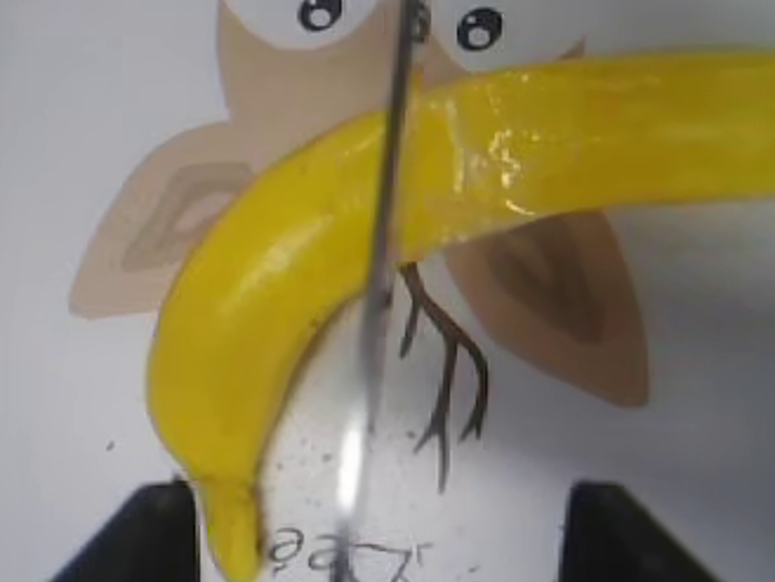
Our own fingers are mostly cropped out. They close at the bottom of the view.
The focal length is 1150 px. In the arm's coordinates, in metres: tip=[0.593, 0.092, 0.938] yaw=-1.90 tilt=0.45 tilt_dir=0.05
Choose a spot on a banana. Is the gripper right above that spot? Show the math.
Banana: at (514, 147)
Going straight down, the gripper lands at: (481, 440)
Offset right in the picture: about 0.009 m
Offset up in the picture: about 0.063 m
Picture right, in the arm's axes = (cos(yaw), sin(yaw)) = (cos(-1.90), sin(-1.90)) = (-0.323, -0.946)
Picture up, in the arm's axes = (-sin(yaw), cos(yaw)) = (0.946, -0.323)
Move = offset right * picture right + offset up * picture up = 0.009 * (-0.323, -0.946) + 0.063 * (0.946, -0.323) = (0.057, -0.029) m
New position = tip + move = (0.593, 0.092) + (0.057, -0.029) = (0.650, 0.063) m
Distance to move = sqrt(0.057^2 + (-0.029)^2) = 0.064 m
Lined up (within 0.02 m)? 0.064 >= 0.02, so no
